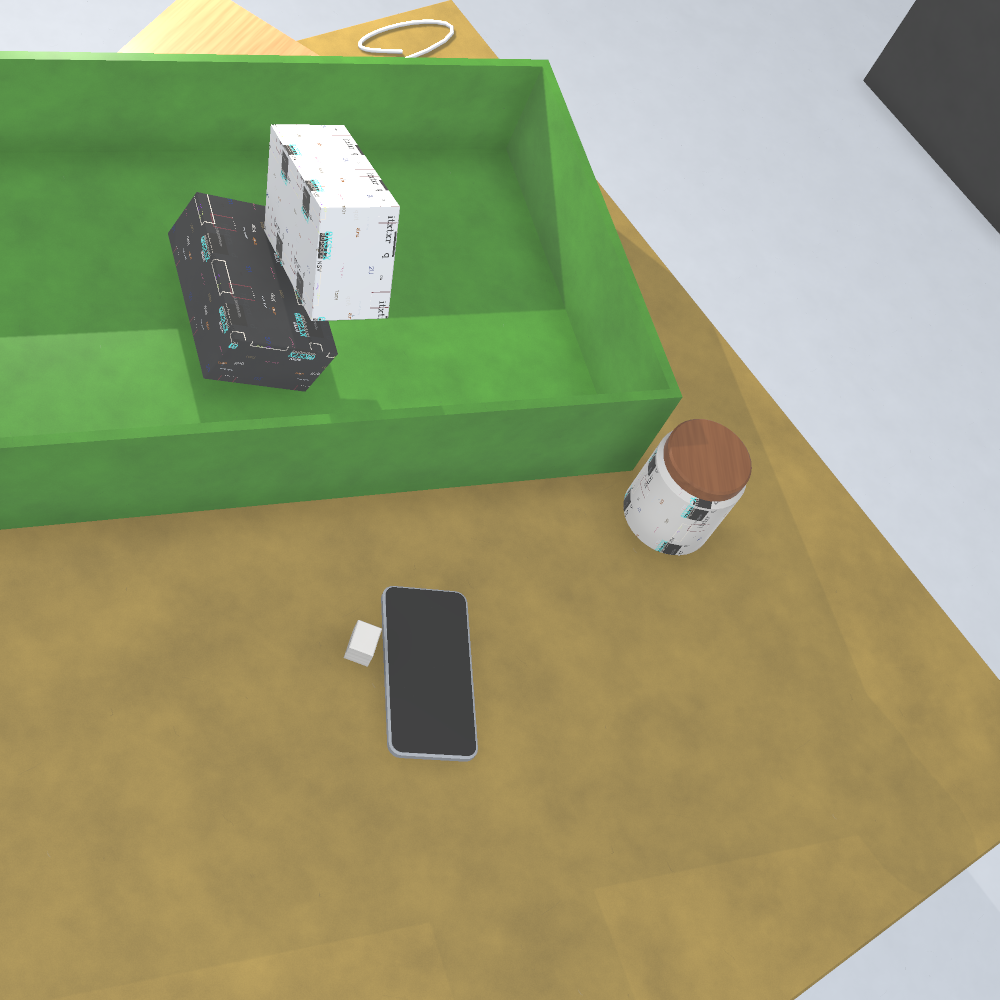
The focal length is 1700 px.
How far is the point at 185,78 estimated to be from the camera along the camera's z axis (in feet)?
5.016

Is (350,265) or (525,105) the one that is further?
(525,105)

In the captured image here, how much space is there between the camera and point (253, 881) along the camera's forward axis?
1261 mm

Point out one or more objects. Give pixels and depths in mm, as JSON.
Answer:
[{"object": "box", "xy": [244, 299], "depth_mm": 1438}, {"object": "phone", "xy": [428, 674], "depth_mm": 1388}]

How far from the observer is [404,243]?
5.363 ft

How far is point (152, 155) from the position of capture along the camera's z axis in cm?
159.6

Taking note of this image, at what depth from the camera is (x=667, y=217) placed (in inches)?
114.52

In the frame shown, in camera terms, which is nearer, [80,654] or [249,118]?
[80,654]

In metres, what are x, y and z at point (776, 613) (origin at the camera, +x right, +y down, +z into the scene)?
(0.250, 0.103, 1.540)

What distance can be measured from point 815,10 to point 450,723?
237.5cm

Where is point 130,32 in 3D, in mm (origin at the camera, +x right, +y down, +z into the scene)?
(-598, -757, 2754)

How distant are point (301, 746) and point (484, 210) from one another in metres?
0.616

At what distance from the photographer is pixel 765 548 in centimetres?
157.6

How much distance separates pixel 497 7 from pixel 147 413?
72.17 inches

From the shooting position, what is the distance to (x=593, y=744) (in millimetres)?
1410

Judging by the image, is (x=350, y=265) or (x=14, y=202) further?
(x=14, y=202)

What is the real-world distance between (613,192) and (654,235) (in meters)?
0.106

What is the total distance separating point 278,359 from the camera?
1449mm
